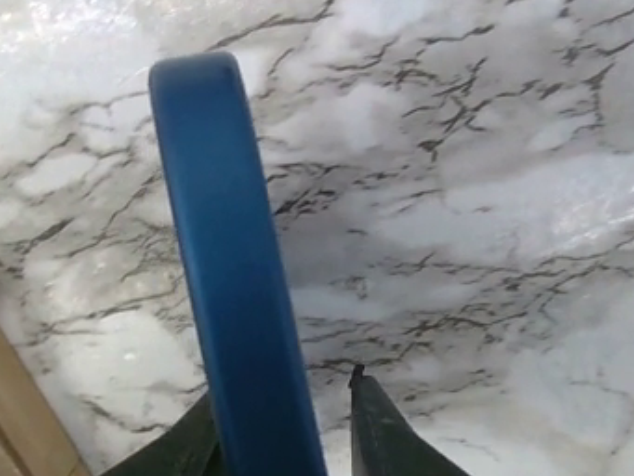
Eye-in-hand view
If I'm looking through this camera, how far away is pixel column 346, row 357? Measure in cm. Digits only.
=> 20.8
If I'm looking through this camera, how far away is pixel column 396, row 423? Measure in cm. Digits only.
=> 11.1
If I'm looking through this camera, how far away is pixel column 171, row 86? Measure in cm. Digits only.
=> 8.1
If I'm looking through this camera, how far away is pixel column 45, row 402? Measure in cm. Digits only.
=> 22.3
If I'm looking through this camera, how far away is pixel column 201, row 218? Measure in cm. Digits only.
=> 7.7
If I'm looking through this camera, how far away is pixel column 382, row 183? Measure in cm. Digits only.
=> 18.9
